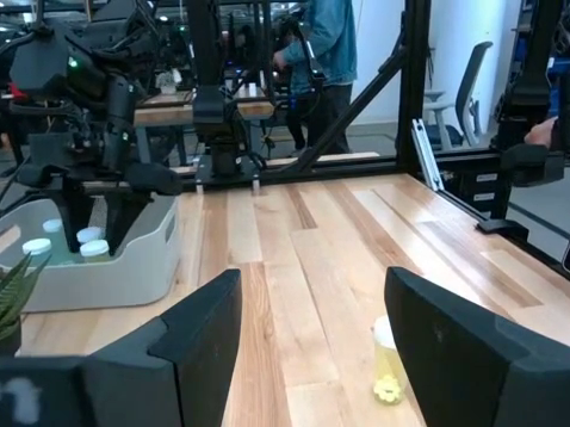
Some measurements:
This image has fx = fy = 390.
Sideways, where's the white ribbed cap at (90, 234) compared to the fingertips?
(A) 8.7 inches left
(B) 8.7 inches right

(A) 8.7 inches left

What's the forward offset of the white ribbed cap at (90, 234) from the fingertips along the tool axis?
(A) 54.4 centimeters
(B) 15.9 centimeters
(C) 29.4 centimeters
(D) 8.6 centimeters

(C) 29.4 centimeters

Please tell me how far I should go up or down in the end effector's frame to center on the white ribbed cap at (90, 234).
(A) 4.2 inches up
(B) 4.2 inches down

(B) 4.2 inches down

